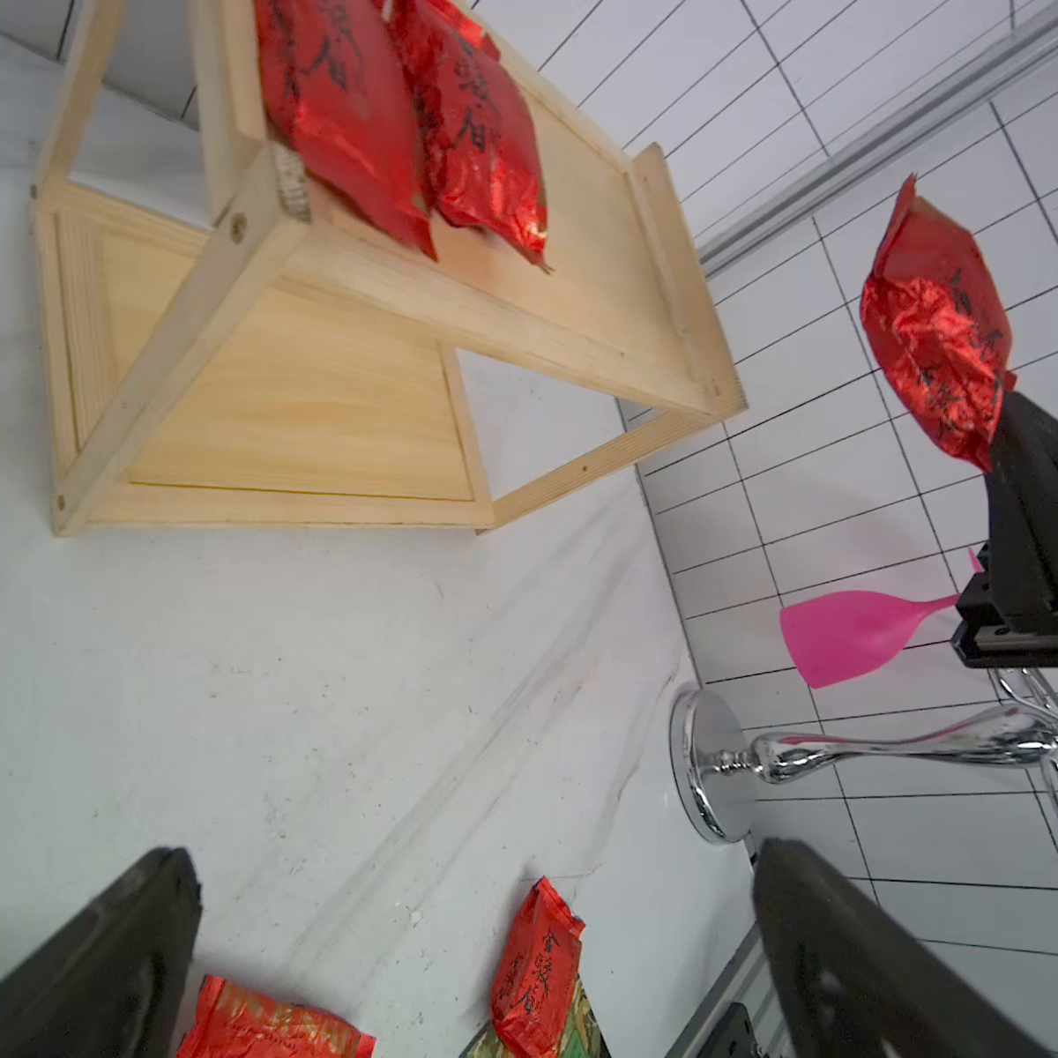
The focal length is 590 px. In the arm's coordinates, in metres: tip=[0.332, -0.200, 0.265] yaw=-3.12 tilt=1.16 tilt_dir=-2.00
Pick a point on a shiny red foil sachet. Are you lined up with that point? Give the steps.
Shiny red foil sachet: at (468, 100)
Spot straight below the gripper: (50, 878)
Offset right in the picture ≈ 0.002 m
Offset up in the picture ≈ 0.208 m
Picture right, in the arm's axes = (cos(yaw), sin(yaw)) = (cos(-3.12), sin(-3.12)) = (-1.000, -0.022)
Picture up, in the arm's axes = (-sin(yaw), cos(yaw)) = (0.022, -1.000)
Move = offset right × picture right + offset up × picture up = 0.002 × (-1.000, -0.022) + 0.208 × (0.022, -1.000) = (0.003, -0.208) m
New position = tip + move = (0.332, -0.200) + (0.003, -0.208) = (0.335, -0.408) m
Length of the move = √(0.003² + (-0.208)²) = 0.208 m
Lined up (within 0.02 m)? 0.208 ≥ 0.02, so no
